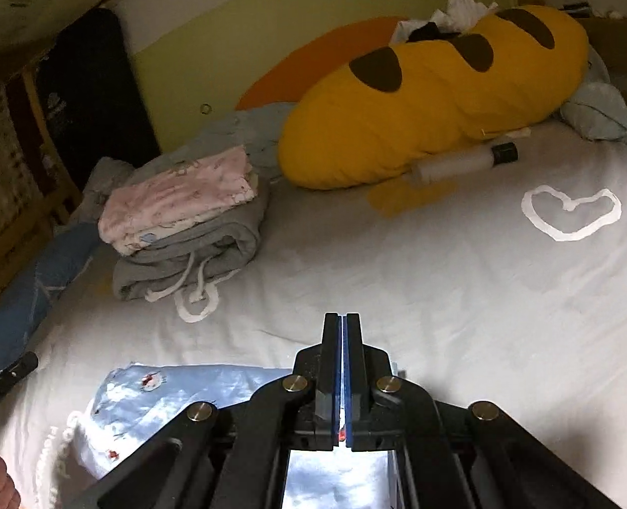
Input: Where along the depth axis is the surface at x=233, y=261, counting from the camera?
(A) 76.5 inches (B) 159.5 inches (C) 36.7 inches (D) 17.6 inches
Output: (D) 17.6 inches
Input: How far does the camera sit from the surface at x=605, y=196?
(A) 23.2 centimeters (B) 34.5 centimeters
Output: (A) 23.2 centimeters
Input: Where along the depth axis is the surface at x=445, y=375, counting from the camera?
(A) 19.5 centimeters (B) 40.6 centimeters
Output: (A) 19.5 centimeters
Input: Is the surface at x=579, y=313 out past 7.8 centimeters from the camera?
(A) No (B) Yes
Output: (B) Yes
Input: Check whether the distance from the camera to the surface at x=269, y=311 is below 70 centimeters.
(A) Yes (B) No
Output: (A) Yes
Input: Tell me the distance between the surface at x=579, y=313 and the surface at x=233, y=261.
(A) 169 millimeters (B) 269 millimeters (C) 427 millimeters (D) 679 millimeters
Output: (C) 427 millimeters
